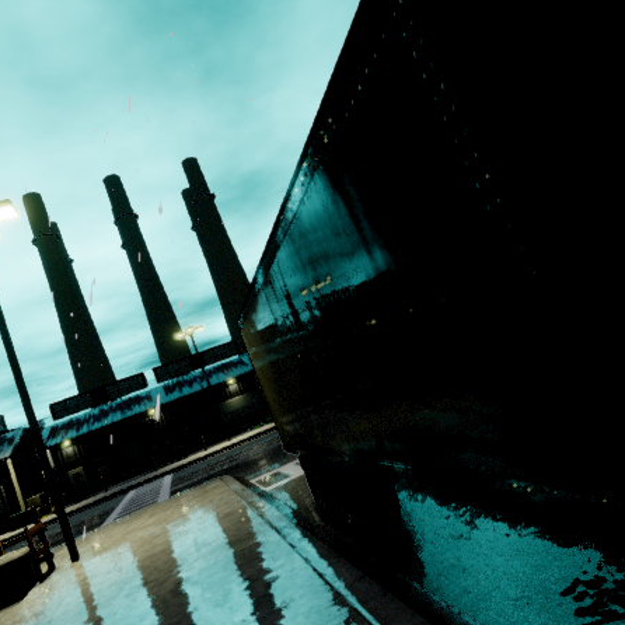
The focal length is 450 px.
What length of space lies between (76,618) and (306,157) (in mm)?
7342

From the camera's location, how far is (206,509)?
10983mm

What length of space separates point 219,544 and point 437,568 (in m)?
4.26

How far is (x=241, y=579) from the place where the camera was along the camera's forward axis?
18.1 ft

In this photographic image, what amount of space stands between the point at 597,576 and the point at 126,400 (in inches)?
1964

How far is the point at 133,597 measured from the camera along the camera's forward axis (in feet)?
20.8

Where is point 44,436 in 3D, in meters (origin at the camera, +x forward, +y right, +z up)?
(42.48, -27.06, -12.41)

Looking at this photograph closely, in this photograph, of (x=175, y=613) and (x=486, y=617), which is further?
(x=175, y=613)

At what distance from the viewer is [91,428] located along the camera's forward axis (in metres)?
41.7

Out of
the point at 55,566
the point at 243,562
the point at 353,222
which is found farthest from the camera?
the point at 55,566

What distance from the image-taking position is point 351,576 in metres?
4.50

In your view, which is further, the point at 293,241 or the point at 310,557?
the point at 310,557

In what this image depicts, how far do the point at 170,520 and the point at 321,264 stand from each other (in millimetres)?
10062

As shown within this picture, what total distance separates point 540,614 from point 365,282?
2.86 m

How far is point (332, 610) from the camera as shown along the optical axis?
13.2 ft

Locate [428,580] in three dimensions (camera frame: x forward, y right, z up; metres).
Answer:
(4.49, 1.14, -2.69)

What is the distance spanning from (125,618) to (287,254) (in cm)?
526

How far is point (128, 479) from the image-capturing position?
4014 cm

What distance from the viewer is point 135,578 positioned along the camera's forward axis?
7312mm

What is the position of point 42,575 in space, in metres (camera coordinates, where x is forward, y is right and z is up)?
(9.71, -6.31, -6.12)

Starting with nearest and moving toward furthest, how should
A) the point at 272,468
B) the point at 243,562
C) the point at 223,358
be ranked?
the point at 243,562, the point at 272,468, the point at 223,358

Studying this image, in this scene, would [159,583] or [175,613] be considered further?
[159,583]

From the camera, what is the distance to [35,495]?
116 ft
